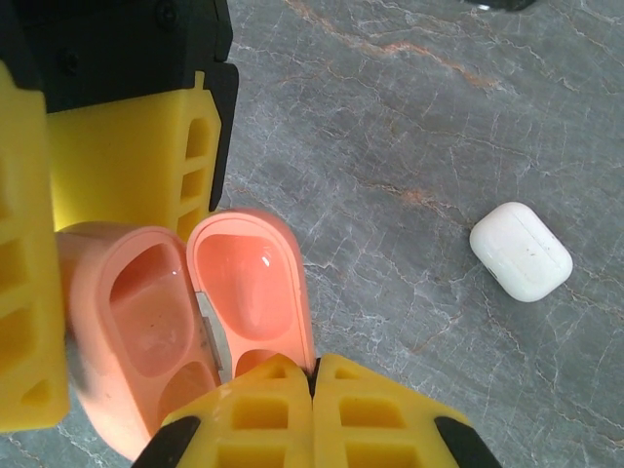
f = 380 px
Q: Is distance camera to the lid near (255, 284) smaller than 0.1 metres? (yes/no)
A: Yes
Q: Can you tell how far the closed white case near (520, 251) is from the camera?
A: Estimated at 230 millimetres.
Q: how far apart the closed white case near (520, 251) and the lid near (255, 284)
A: Best guess: 205 millimetres.
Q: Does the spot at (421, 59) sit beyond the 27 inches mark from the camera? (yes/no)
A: No
